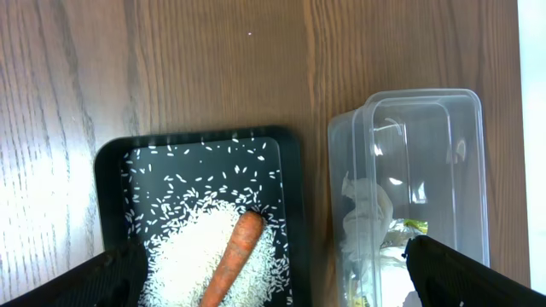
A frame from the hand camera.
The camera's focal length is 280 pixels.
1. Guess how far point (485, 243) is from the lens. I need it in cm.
28.6cm
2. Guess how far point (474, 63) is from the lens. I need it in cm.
39.5cm
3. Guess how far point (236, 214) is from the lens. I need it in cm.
30.6cm
